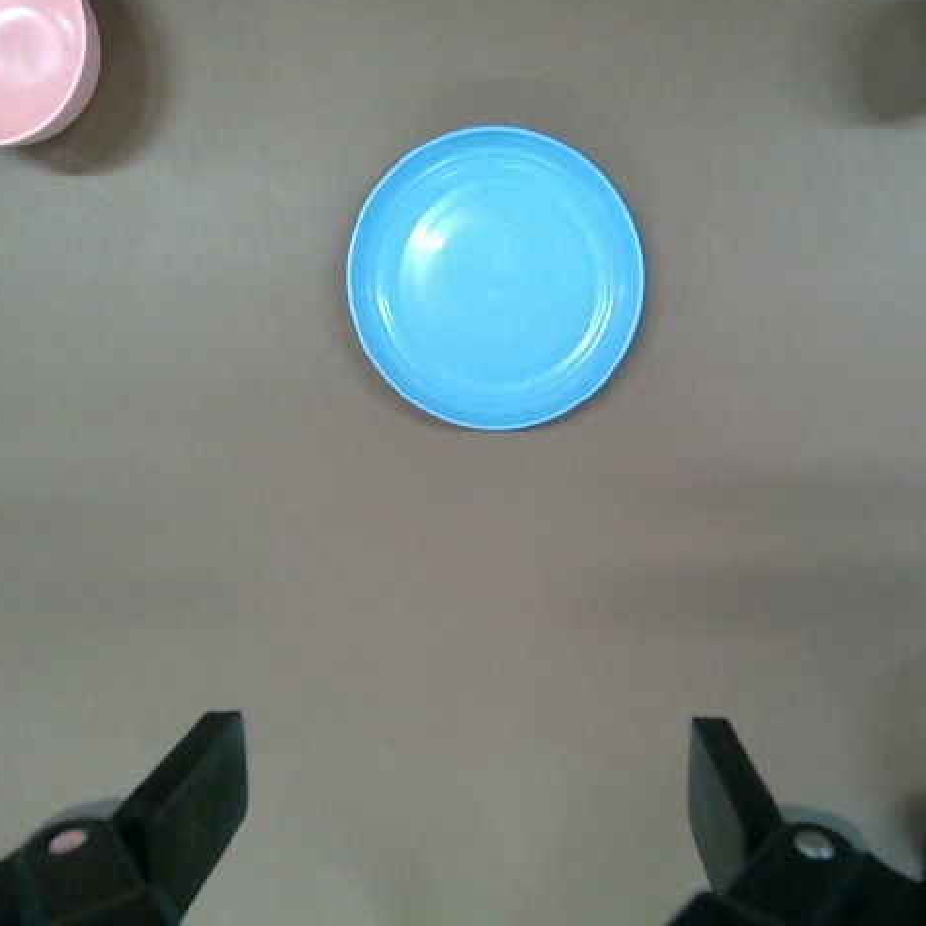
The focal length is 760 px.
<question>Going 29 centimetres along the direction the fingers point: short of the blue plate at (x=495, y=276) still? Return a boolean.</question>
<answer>True</answer>
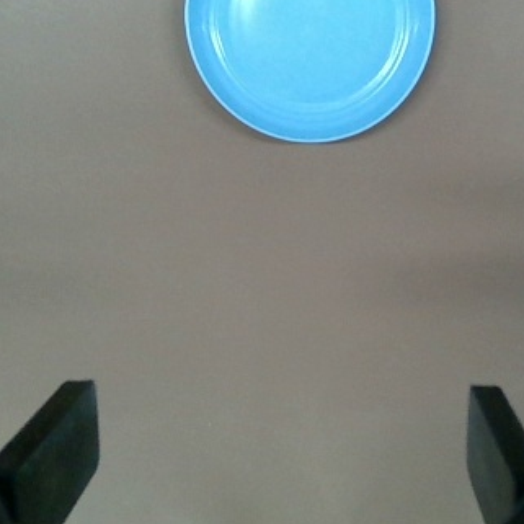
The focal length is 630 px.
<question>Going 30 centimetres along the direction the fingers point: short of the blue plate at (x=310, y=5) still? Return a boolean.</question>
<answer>True</answer>
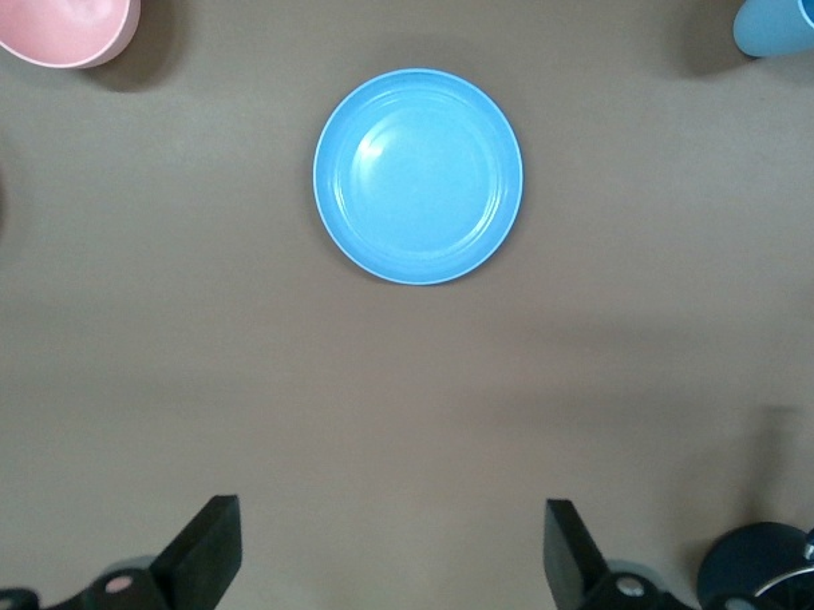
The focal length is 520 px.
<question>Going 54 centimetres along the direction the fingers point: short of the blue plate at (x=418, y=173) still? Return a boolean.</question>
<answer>False</answer>
